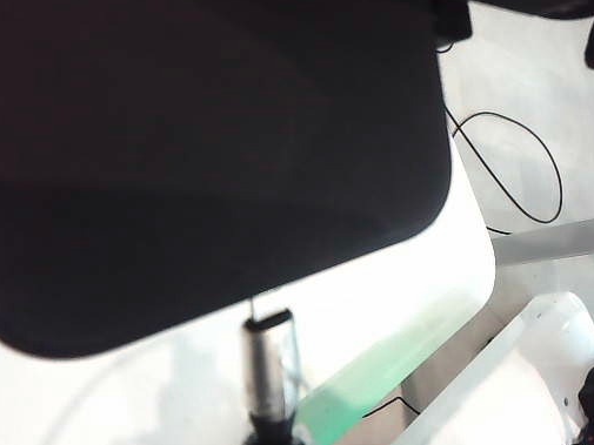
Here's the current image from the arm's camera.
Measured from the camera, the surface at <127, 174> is 7.4 centimeters away.
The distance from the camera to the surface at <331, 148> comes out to 8.8 centimeters.
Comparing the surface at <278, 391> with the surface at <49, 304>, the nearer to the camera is the surface at <49, 304>.
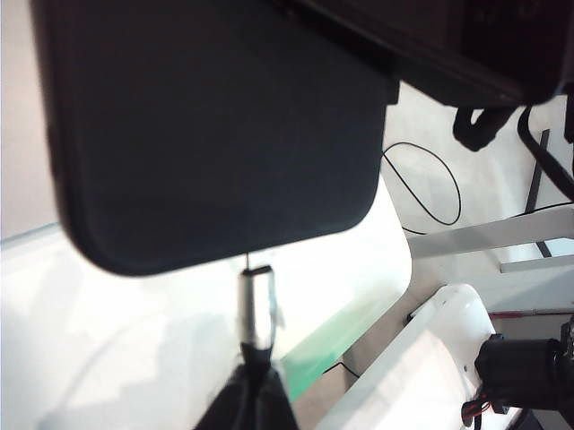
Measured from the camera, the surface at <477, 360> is 38.0 centimeters away.
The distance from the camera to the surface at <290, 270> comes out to 35.4 centimeters.
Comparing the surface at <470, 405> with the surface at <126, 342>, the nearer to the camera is the surface at <126, 342>.
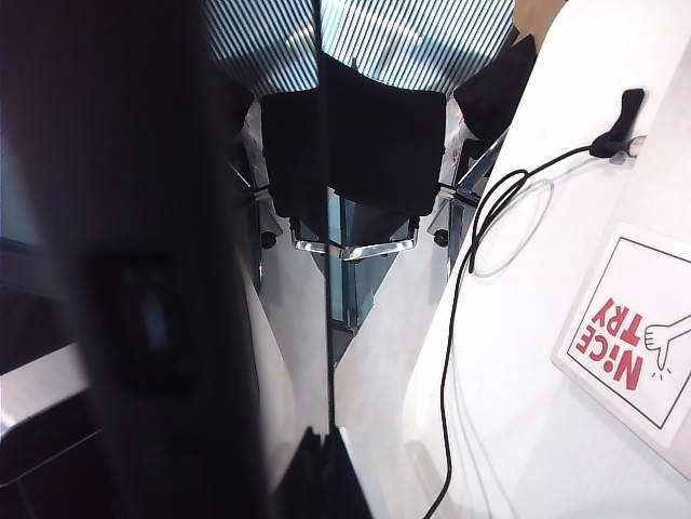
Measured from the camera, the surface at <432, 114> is 160.9 centimeters away.
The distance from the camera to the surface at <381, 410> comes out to 221.7 centimeters.
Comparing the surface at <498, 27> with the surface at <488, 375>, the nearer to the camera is the surface at <488, 375>.
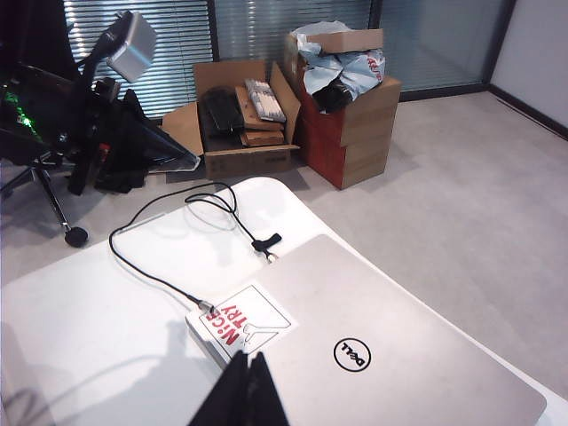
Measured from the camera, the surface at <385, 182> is 195.2 centimeters away.
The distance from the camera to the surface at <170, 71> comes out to 217.7 centimeters.
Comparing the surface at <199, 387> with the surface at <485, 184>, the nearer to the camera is the surface at <199, 387>.
